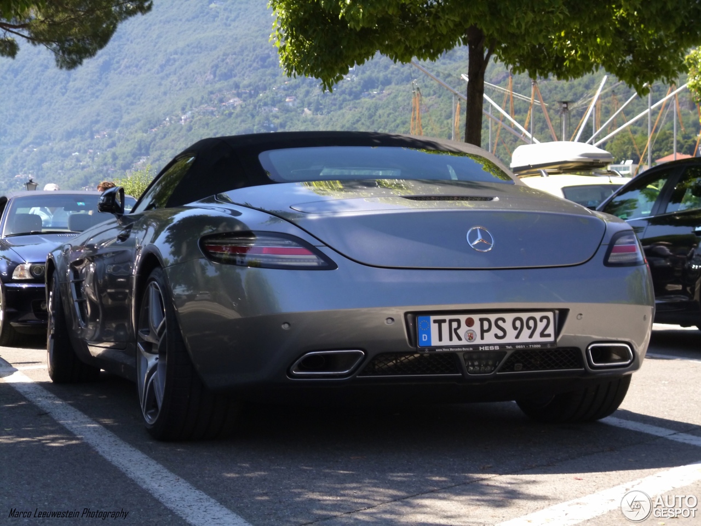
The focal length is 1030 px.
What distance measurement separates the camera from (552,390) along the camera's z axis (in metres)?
4.29

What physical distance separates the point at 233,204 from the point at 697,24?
356 inches

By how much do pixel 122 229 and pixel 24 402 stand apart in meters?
1.24

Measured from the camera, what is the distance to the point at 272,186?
4414mm

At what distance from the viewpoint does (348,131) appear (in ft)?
18.5

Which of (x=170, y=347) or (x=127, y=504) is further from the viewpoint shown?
(x=170, y=347)

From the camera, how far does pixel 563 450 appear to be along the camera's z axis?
433cm

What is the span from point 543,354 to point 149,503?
1630 mm

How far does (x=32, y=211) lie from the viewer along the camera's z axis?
10.2m

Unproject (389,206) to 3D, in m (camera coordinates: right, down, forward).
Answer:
(0.15, -0.22, 4.05)

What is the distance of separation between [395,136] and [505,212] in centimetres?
141

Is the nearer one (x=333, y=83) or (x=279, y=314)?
(x=279, y=314)

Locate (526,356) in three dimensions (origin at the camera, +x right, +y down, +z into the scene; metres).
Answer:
(0.70, 0.37, 4.05)

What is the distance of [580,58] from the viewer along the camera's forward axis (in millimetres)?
13344

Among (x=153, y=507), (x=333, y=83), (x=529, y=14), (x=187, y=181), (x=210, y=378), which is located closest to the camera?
(x=153, y=507)

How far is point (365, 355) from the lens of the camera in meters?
3.86

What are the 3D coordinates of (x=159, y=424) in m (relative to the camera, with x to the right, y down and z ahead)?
(-0.82, 0.69, 4.41)

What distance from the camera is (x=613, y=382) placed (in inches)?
185

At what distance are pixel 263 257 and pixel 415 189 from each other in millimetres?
807

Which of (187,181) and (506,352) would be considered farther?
(187,181)

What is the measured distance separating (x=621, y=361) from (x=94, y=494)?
2158 millimetres

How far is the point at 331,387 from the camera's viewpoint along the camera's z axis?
3.95 m

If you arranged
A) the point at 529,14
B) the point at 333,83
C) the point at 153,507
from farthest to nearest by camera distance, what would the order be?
the point at 333,83, the point at 529,14, the point at 153,507
